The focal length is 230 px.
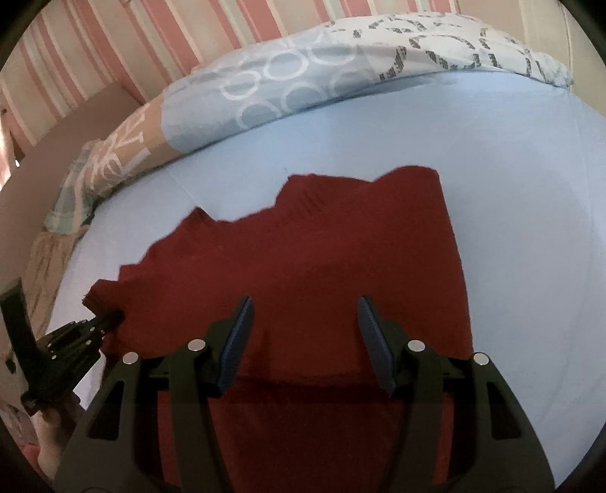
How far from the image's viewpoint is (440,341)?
114 mm

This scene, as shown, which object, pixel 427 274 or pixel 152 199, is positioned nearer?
pixel 427 274

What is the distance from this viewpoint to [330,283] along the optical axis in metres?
0.162

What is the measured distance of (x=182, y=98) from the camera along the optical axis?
44.7 cm

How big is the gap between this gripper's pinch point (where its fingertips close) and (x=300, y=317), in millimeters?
34

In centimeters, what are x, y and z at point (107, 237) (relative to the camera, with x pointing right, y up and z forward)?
(-51.3, 1.4, 45.5)

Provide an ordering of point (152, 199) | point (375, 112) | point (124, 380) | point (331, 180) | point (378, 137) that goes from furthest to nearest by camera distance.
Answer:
point (152, 199) > point (375, 112) > point (378, 137) > point (331, 180) > point (124, 380)

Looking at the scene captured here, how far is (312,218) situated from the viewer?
0.709 feet

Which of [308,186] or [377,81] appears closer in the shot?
[308,186]

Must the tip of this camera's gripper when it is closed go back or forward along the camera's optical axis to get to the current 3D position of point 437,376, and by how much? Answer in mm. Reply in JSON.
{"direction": "back", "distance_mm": 72}

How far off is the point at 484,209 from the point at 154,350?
0.351 m

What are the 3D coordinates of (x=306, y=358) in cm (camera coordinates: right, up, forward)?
(0.2, -7.7, 14.1)

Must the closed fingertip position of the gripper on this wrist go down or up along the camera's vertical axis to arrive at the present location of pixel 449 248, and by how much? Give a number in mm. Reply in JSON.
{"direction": "up", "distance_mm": 32}

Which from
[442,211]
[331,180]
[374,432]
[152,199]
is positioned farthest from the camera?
[152,199]

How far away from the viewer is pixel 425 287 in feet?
0.441

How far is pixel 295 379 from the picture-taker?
0.136m

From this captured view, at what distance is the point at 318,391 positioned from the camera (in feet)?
0.433

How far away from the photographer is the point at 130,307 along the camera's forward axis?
22.4 centimetres

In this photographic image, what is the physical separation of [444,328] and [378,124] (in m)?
0.301

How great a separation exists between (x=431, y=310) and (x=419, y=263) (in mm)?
33

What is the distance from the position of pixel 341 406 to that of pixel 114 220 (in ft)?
2.264

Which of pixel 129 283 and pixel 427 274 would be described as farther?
pixel 129 283

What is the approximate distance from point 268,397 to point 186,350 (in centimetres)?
9.9

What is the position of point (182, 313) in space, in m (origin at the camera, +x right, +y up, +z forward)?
(-0.120, -0.070, 0.203)

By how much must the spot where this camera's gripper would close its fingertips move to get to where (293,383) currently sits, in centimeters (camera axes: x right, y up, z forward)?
(-0.8, -5.8, 0.7)

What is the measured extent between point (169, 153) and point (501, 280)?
67.9cm

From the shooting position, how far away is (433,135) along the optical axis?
25.7 cm
